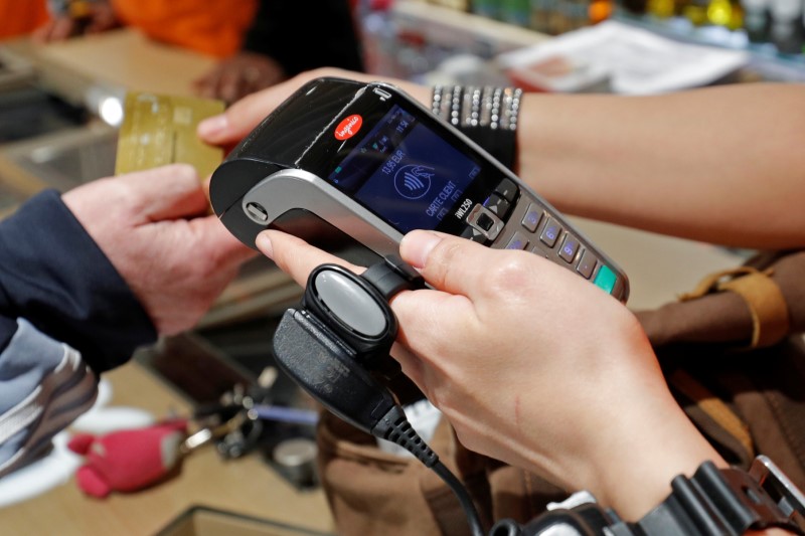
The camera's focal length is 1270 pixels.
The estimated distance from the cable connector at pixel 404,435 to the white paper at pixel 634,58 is 709 mm.
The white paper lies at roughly 1105 mm from the camera.
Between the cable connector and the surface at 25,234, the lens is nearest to the cable connector.
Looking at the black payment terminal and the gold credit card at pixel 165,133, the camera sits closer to the black payment terminal.
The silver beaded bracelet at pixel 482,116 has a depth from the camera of 620 mm.
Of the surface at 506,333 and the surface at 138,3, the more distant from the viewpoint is the surface at 138,3.
